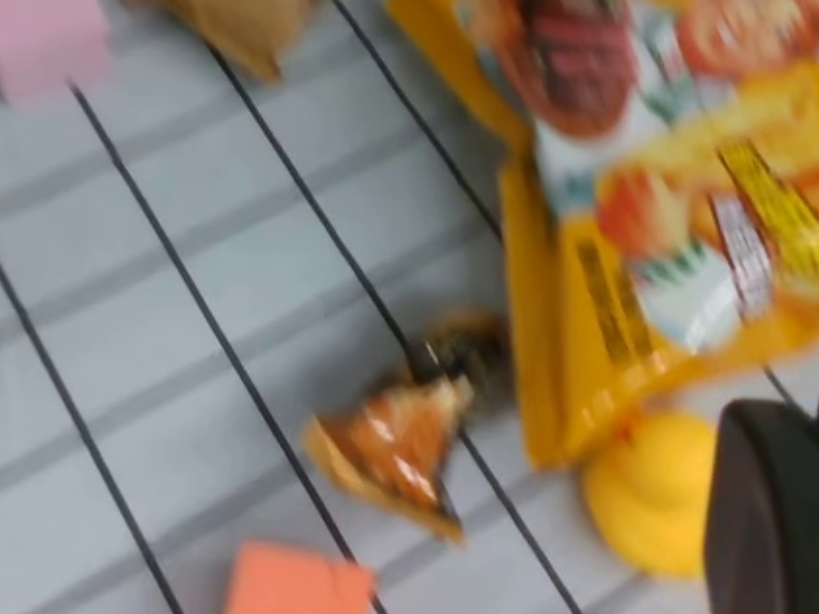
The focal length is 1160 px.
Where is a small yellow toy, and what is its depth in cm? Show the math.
Pixel: (655, 485)
Opposite edges: (635, 568), (651, 412)
Apparent size = sqrt((651 - 635)**2 + (568 - 412)**2) = 157 px
Physical size ~ 4.5 cm
Depth = focal length * physical size / apparent size = 1160 * 4.5 / 157 = 33.2 cm
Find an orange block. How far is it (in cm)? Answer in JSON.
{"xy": [298, 597], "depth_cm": 30.8}
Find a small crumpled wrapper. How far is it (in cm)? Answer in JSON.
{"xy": [395, 446], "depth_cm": 31.9}
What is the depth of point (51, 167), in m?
0.387
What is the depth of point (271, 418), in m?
0.357
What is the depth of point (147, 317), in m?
0.366
